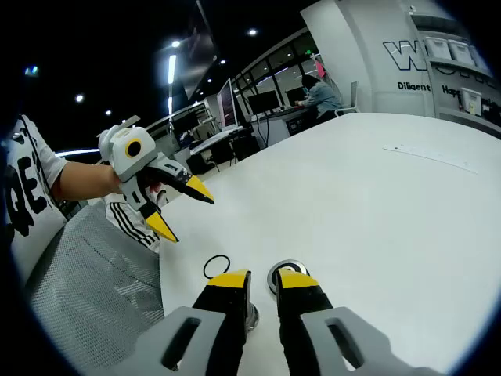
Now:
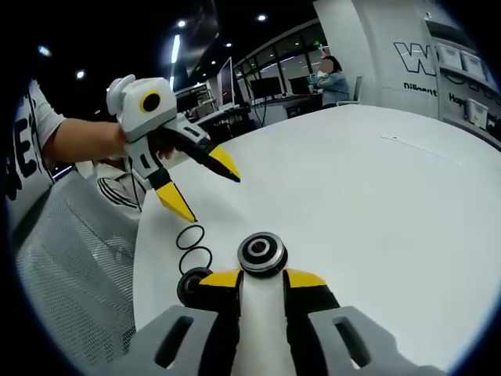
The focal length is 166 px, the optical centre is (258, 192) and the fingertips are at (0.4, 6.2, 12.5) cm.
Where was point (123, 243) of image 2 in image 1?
[146, 274]
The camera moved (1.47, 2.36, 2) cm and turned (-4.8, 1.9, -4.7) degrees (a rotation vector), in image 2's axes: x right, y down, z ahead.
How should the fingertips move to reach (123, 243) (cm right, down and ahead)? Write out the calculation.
Match in image 1: (146, 274)
Lens distortion: too large to triangulate
Depth ≈ 21.2 cm
Right of the camera ≈ -24.1 cm
Down from the camera ≈ 9.1 cm
Offset = (right, down, depth) - fingertips = (-24.1, 9.1, 21.2) - (0.4, 6.2, 12.5) = (-24.5, 2.9, 8.7) cm
Would closing now pinch that exact spot? no
